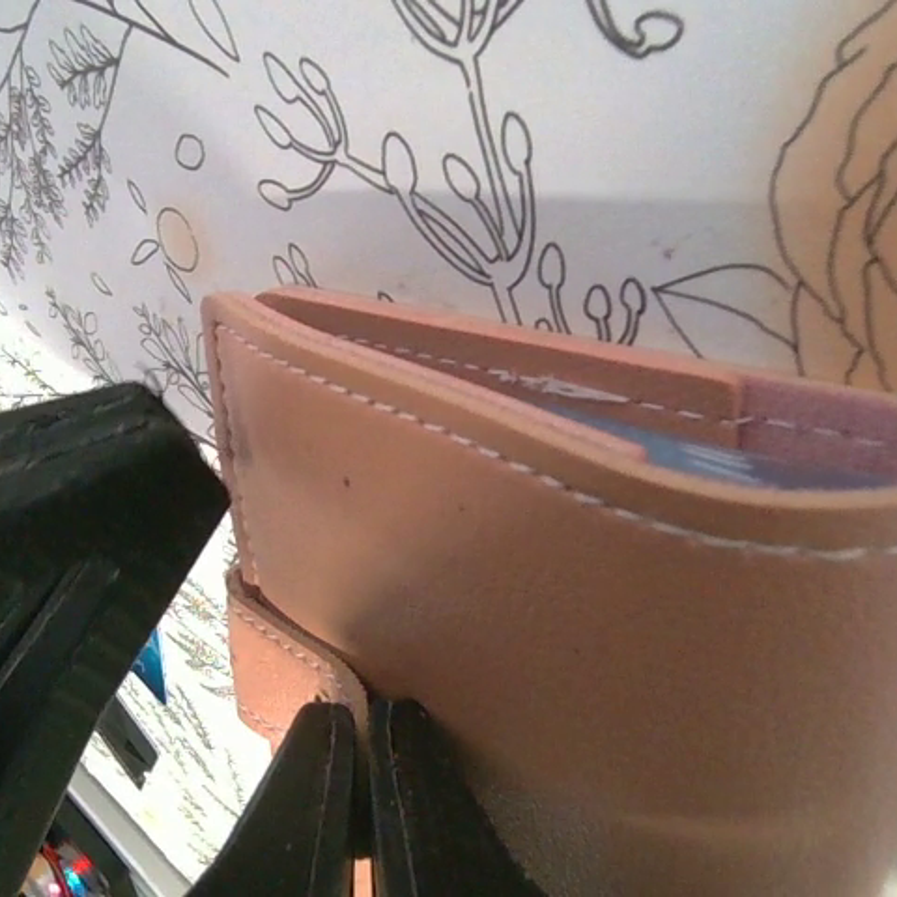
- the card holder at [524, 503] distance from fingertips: 5.0 centimeters
